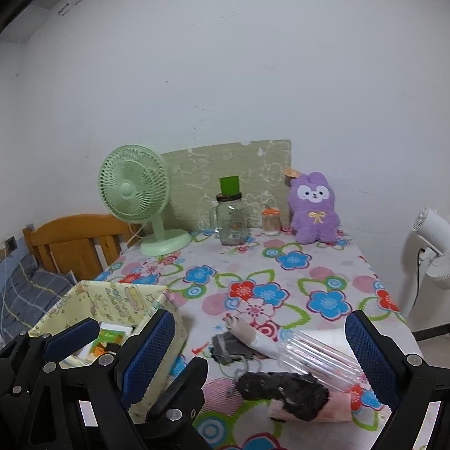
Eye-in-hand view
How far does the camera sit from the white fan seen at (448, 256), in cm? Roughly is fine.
Around 52 centimeters.
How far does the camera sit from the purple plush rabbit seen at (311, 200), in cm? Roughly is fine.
Around 60 centimeters.
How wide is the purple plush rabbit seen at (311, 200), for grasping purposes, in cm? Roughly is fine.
Around 12 centimeters.
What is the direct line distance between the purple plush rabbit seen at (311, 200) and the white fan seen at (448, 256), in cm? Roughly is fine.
Around 49 centimeters.
